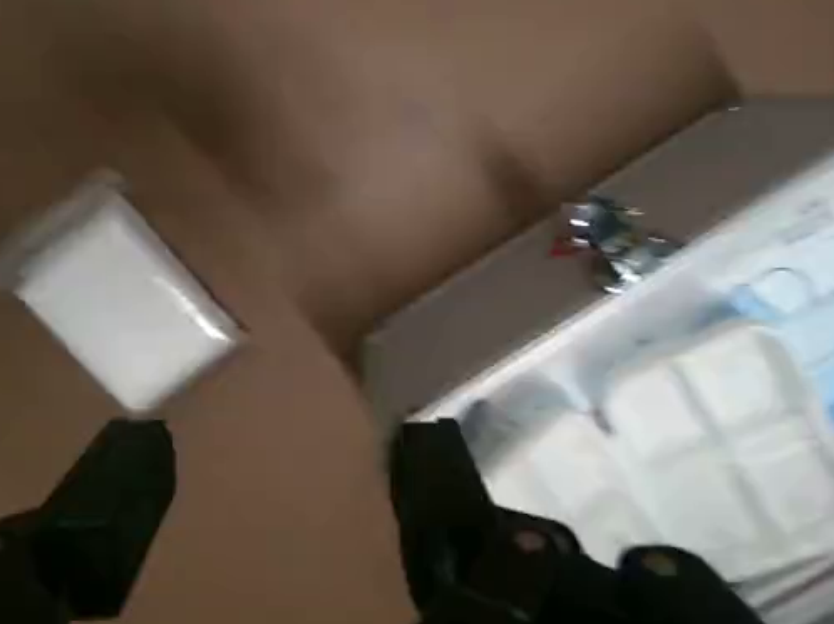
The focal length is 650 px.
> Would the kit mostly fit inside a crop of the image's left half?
No
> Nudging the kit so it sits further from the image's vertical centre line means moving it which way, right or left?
Right
